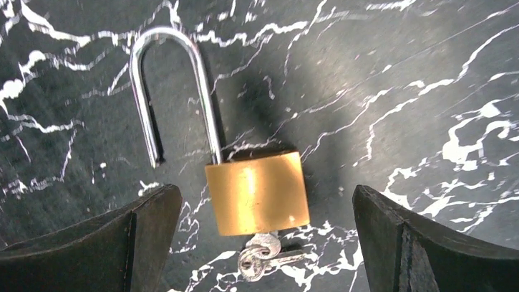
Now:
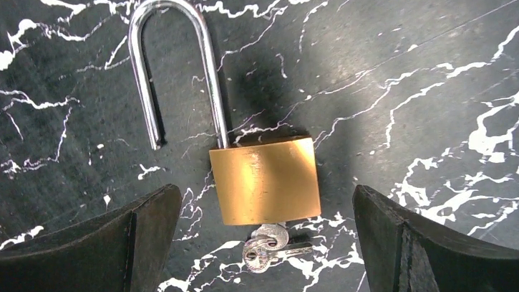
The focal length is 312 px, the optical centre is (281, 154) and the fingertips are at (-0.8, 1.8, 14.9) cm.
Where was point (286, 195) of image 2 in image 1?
[277, 205]
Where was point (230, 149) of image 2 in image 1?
[224, 164]
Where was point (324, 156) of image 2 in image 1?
[311, 168]
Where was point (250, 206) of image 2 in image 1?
[244, 217]
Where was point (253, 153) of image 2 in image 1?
[245, 167]
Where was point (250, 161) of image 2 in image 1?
[243, 174]
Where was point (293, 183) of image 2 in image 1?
[283, 194]
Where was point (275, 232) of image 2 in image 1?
[268, 241]
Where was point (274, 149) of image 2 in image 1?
[265, 163]
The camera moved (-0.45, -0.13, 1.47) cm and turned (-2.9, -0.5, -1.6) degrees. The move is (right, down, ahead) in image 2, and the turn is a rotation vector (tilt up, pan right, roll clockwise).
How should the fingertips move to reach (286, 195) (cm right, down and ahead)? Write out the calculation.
Match in image 1: (277, 205)
Lens distortion: small
Corrected for the turn = (277, 205) rotated by (2.9, 0.5, 1.6) degrees = (279, 189)
Parallax in x = 279 - 286 = -7 px, too small to triangulate
Estimated depth: about 17.3 cm
Right of the camera = (x - centre x) * depth / focal length = (286 - 281) * 17.3 / 312 = 0.3 cm
Down from the camera = (y - centre y) * depth / focal length = (195 - 154) * 17.3 / 312 = 2.3 cm
Offset = (right, down, depth) - fingertips = (0.3, 2.3, 17.3) - (-0.8, 1.8, 14.9) = (1.1, 0.5, 2.4) cm
Between the fingers? no
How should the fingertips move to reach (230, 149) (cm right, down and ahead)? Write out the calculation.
Match in image 1: (224, 164)
Lens distortion: small
Corrected for the turn = (224, 164) rotated by (2.9, 0.5, 1.6) degrees = (227, 147)
Parallax in x = 227 - 230 = -3 px, too small to triangulate
Estimated depth: about 16.6 cm
Right of the camera = (x - centre x) * depth / focal length = (230 - 281) * 16.6 / 312 = -2.7 cm
Down from the camera = (y - centre y) * depth / focal length = (149 - 154) * 16.6 / 312 = -0.3 cm
Offset = (right, down, depth) - fingertips = (-2.7, -0.3, 16.6) - (-0.8, 1.8, 14.9) = (-1.9, -2.1, 1.7) cm
Between the fingers? no
